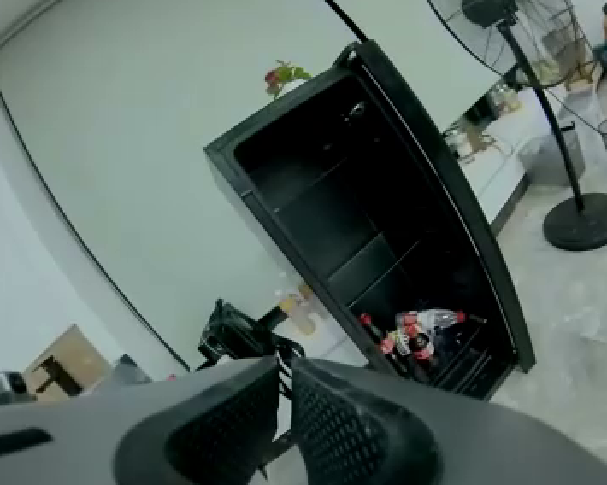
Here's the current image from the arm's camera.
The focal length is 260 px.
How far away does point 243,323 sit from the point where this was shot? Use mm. 969 mm
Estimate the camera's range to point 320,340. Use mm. 1009 mm
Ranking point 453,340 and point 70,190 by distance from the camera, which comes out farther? Point 70,190
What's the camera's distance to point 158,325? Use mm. 1028 mm
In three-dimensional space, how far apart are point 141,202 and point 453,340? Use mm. 1281 mm
